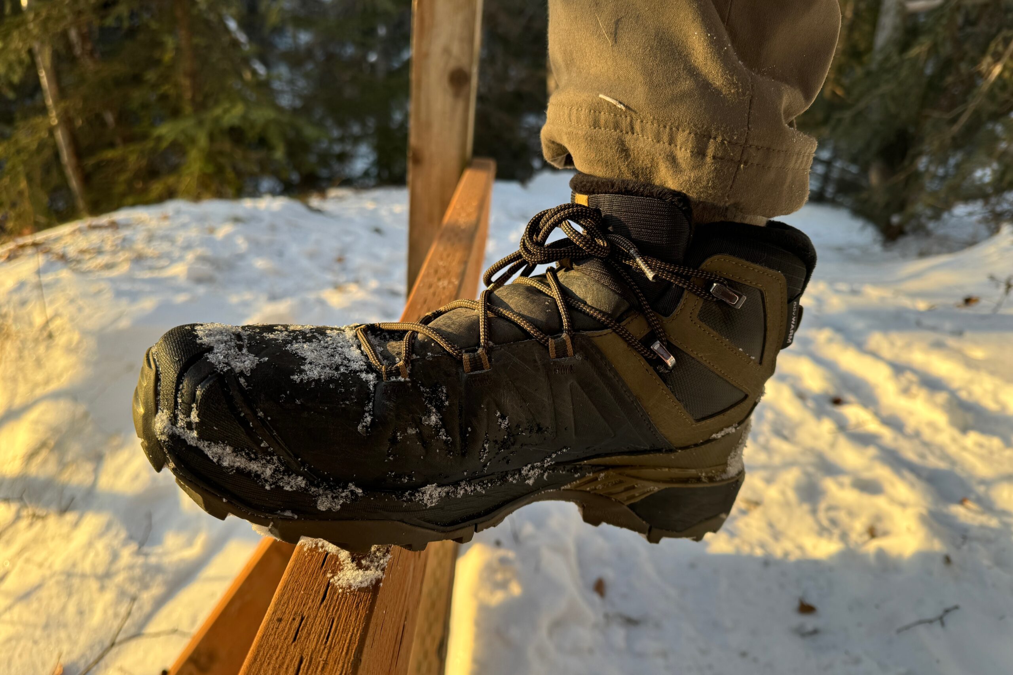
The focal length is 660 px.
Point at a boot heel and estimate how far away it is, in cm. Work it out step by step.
Pixel: (657, 506)
Opposite edges: (568, 495), (731, 508)
Span in the image = sqrt((731 - 568)^2 + (508 - 495)^2) = 164 px
Real span: about 8.7 cm
Depth = focal length * real span / span in the image = 660 * 8.7 / 164 = 35.0 cm
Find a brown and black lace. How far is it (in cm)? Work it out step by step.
Pixel: (551, 286)
Opposite edges: (357, 334), (721, 277)
Span in the image = sqrt((721 - 357)^2 + (334 - 277)^2) = 368 px
Real span: about 17.2 cm
Depth = focal length * real span / span in the image = 660 * 17.2 / 368 = 30.8 cm
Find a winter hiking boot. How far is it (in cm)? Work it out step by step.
Pixel: (498, 387)
Opposite edges: (154, 463), (797, 321)
Span in the image = sqrt((797 - 154)^2 + (463 - 321)^2) = 658 px
Real span: about 29.8 cm
Depth = focal length * real span / span in the image = 660 * 29.8 / 658 = 29.9 cm
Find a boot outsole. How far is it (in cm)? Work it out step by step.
Pixel: (416, 537)
Opposite edges: (153, 466), (720, 522)
Span in the image = sqrt((720 - 153)^2 + (522 - 466)^2) = 570 px
Real span: about 24.6 cm
Depth = focal length * real span / span in the image = 660 * 24.6 / 570 = 28.5 cm
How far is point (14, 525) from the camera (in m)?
0.521
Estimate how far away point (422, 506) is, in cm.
28.1
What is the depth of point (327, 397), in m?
0.266
